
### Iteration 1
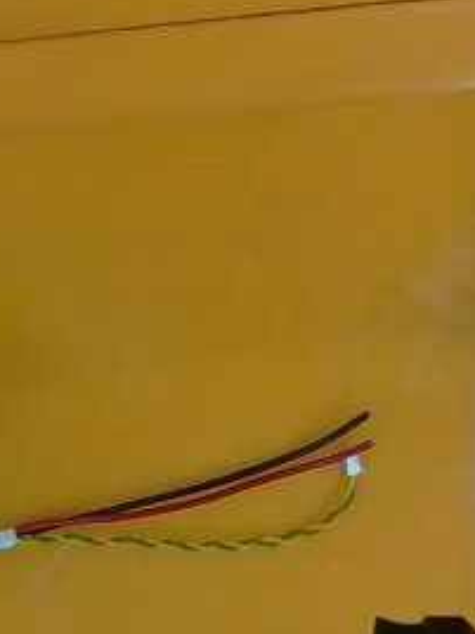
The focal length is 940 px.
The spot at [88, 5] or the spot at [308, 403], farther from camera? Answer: spot at [308, 403]

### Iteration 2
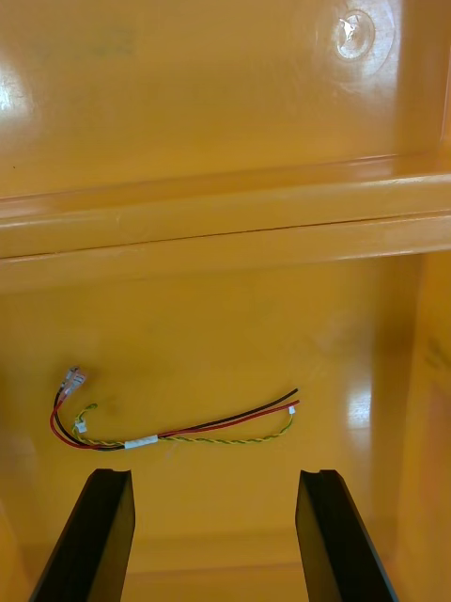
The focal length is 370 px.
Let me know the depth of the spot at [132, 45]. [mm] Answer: 175
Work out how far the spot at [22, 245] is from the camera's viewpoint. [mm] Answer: 145
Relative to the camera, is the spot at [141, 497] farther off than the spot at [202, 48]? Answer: Yes

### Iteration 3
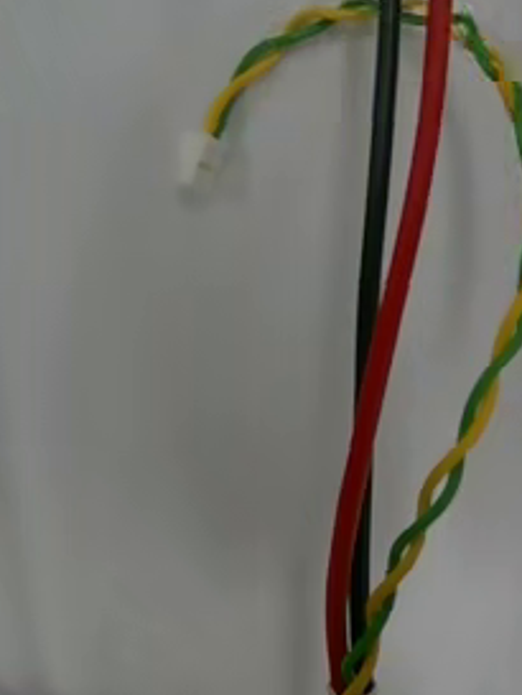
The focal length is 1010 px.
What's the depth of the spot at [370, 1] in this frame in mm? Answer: 101
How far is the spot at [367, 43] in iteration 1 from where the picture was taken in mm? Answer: 144
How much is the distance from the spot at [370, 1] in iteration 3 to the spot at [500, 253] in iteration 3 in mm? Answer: 30
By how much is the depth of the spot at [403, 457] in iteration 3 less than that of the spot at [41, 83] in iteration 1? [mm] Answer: 24
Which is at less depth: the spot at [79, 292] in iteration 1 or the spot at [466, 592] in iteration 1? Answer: spot at [79, 292] in iteration 1
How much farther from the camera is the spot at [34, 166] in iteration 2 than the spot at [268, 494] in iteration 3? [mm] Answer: 71
